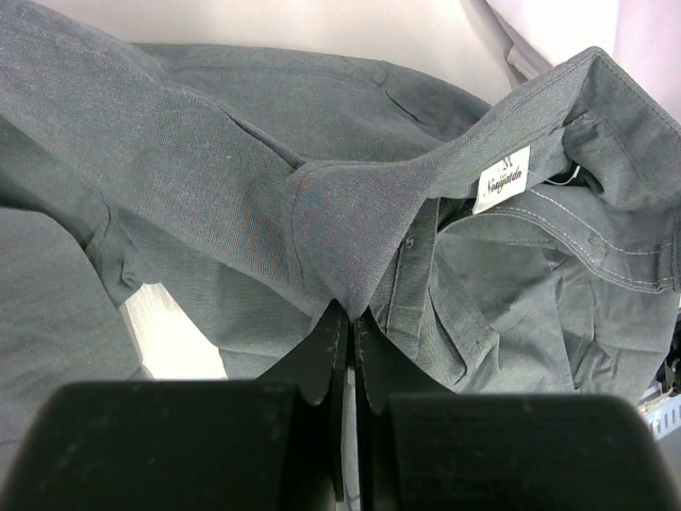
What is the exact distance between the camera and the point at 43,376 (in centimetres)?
22.4

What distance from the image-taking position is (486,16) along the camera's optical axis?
28.3cm

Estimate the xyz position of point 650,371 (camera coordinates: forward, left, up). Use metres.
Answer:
(0.291, -0.216, -0.081)

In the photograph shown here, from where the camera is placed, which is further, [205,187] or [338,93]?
[338,93]

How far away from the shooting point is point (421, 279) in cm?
17.4

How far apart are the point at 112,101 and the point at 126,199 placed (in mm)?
36

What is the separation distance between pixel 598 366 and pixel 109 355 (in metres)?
0.324

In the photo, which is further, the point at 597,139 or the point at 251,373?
the point at 251,373

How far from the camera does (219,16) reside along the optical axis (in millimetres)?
227

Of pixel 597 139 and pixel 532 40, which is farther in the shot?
pixel 532 40

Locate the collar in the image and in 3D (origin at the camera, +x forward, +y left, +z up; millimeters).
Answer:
(466, 155), at (141, -41, 34)

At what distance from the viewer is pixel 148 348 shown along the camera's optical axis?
24.1cm

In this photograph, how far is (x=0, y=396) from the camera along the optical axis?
0.717 feet

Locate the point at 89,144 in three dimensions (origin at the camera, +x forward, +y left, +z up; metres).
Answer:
(0.151, 0.094, 0.041)

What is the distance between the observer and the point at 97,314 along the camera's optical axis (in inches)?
9.00

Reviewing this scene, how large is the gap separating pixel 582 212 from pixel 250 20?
21.0cm

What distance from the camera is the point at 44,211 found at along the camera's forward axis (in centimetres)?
21.3

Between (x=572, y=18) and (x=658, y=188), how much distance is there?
126 millimetres
